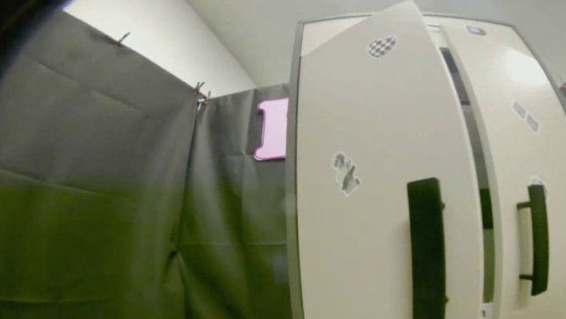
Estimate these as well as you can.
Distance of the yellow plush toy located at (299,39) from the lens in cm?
not in the image
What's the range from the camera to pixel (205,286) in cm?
92.7
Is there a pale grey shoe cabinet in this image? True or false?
true
